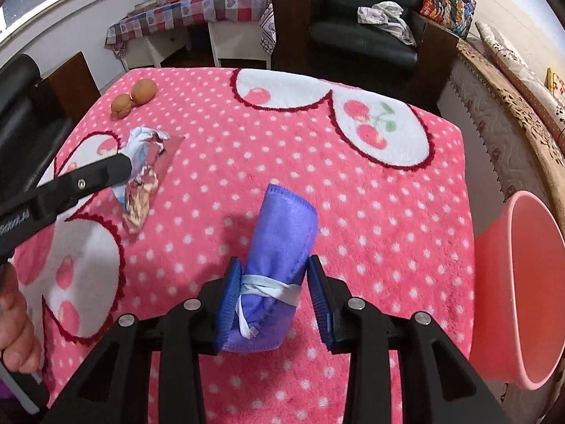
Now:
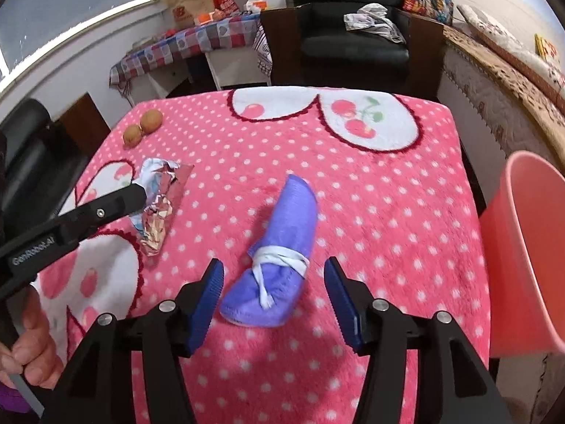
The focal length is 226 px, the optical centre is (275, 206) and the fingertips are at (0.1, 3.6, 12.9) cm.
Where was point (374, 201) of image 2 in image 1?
[380, 221]
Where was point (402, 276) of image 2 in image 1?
[398, 303]
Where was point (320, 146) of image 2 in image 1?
[329, 150]
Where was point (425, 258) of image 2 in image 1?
[421, 288]
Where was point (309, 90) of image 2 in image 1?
[322, 83]
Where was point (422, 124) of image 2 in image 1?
[433, 143]
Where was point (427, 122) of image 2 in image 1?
[439, 142]
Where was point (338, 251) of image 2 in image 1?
[338, 271]
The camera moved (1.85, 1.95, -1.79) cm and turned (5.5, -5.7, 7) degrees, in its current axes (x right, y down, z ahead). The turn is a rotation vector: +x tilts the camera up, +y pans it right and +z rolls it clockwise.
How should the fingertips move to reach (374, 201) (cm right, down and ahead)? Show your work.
Match in image 1: (380, 221)
Lens distortion: small
Without the rotation = (380, 221) rotated by (-5.5, 5.7, -7) degrees = (412, 229)
Disparity in x = 412 - 374 = 38 px
Pixels from centre = 412 - 275 = 137 px
Depth = (focal length * move right - pixels from centre * move ahead) / disparity = (226 * 1.85 - 137 * (-1.79)) / 38 = (418.1 - (-245.23)) / 38 = 663.33 / 38 = 17.5 cm
Right of the camera ≈ 8.2 cm
Down from the camera ≈ -0.4 cm
Offset = (right, down, depth) - fingertips = (8.2, -0.4, 17.5) - (0.1, 3.6, 12.9) = (8.1, -4.0, 4.6) cm
If I closed now, would that point be between the fingertips? no
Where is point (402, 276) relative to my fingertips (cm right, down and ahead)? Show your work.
Match in image 1: (398, 303)
Lens distortion: too large to triangulate
Estimated depth ≈ 13.0 cm
Right of the camera ≈ 8.6 cm
Down from the camera ≈ 4.8 cm
Offset = (right, down, depth) - fingertips = (8.6, 4.8, 13.0) - (0.1, 3.6, 12.9) = (8.5, 1.2, 0.1) cm
If I closed now, would that point be between the fingertips? no
